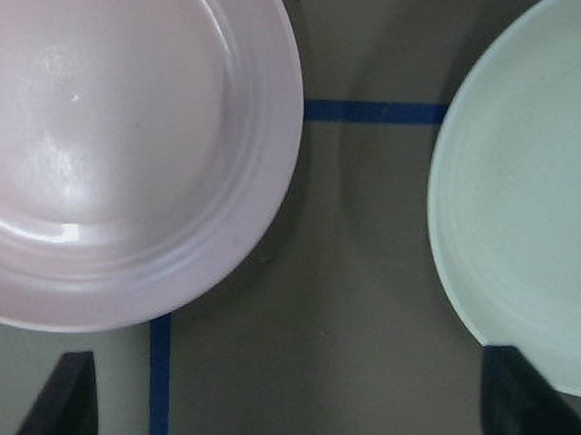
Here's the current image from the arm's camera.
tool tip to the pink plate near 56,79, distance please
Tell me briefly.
Distance is 17.2 centimetres.
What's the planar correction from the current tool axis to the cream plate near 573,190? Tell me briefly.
About 14.7 centimetres right and 1.7 centimetres up.
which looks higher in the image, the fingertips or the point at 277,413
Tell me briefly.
The fingertips are higher in the image.
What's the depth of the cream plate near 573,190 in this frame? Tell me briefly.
That's 29.7 centimetres.
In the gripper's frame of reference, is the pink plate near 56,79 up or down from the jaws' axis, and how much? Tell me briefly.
It's 6.9 centimetres up in the gripper's frame.
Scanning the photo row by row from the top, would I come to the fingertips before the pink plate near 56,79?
No.
